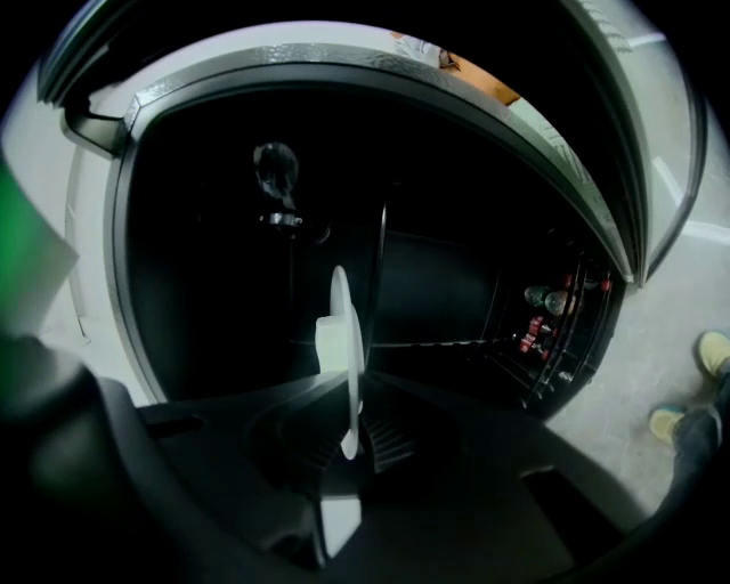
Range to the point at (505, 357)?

around 35.2 centimeters

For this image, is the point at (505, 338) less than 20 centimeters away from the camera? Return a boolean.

false

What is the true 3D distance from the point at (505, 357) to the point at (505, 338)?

around 10.2 centimeters

